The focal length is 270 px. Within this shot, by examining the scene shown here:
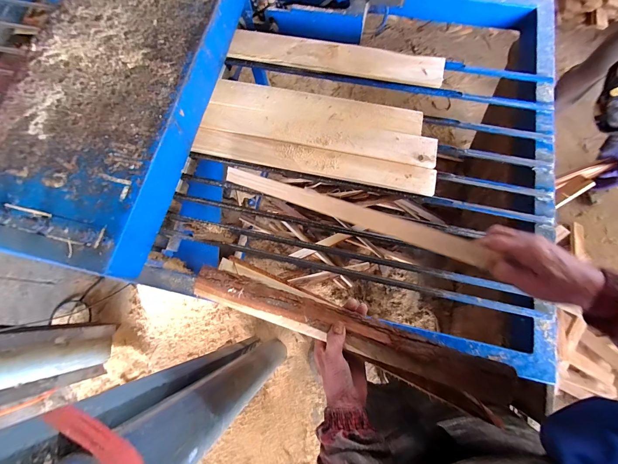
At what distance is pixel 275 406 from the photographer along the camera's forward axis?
1218 millimetres

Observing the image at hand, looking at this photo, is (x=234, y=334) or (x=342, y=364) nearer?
(x=342, y=364)

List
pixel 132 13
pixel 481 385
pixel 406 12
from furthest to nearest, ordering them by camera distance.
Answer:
pixel 406 12, pixel 132 13, pixel 481 385

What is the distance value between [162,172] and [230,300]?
0.241 metres

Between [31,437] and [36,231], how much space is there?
27.5cm

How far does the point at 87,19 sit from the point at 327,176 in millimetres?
536

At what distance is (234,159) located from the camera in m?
0.568

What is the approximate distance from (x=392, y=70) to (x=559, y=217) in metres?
1.488

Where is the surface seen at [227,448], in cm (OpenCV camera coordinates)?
(-35.4, 93.8, 117.6)

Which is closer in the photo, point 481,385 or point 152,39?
point 481,385

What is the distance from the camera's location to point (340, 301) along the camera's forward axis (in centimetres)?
129.7

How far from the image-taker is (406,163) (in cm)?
53.0

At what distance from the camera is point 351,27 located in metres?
0.688

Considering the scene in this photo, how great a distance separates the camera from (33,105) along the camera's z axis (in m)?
0.459

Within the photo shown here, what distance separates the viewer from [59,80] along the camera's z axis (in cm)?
47.2

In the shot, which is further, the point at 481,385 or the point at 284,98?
the point at 284,98

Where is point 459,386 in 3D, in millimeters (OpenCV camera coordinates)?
(206, 211, 369)

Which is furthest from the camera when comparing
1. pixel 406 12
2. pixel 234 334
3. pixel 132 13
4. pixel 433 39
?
pixel 433 39

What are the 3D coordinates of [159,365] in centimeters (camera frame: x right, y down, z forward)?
(-69.2, 61.5, 125.3)

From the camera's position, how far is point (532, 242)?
0.317 metres

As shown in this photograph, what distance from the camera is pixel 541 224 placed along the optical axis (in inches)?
20.32

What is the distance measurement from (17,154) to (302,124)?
1.587 ft

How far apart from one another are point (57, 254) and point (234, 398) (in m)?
0.416
